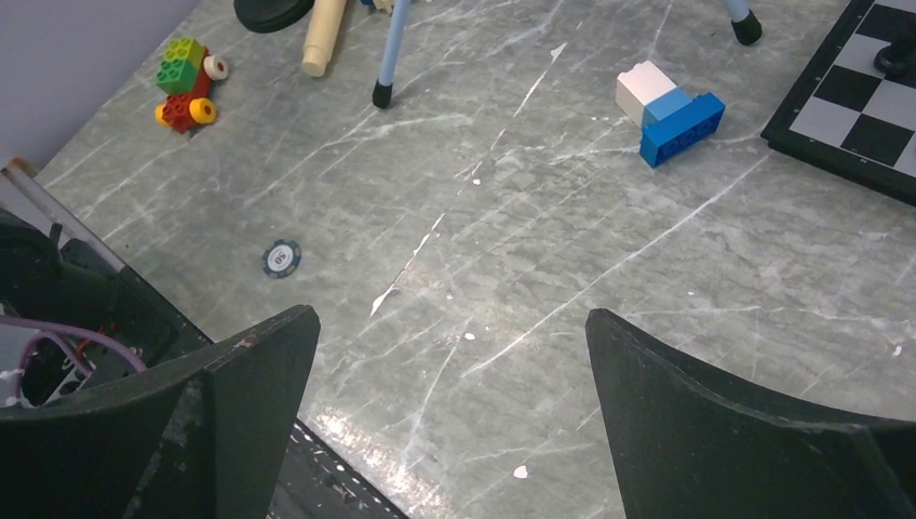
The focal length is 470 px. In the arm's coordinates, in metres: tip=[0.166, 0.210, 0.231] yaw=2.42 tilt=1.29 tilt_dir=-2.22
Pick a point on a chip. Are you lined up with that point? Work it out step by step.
Chip: pixel (281, 258)
Spot straight below the gripper: (535, 399)
Gap right in the picture ≈ -0.232 m
Gap up in the picture ≈ 0.132 m
Picture right, in the arm's axes = (cos(yaw), sin(yaw)) = (cos(2.42), sin(2.42)) = (-0.751, 0.661)
Picture up, in the arm's axes = (-sin(yaw), cos(yaw)) = (-0.661, -0.751)
Move = gap right × picture right + gap up × picture up = -0.232 × (-0.751, 0.661) + 0.132 × (-0.661, -0.751) = (0.087, -0.252) m
Goal = tip + move = (0.166, 0.210) + (0.087, -0.252) = (0.253, -0.042) m
Length of the move = √(0.087² + (-0.252)²) = 0.267 m
Lined up (within 0.02 m)? 0.267 ≥ 0.02, so no
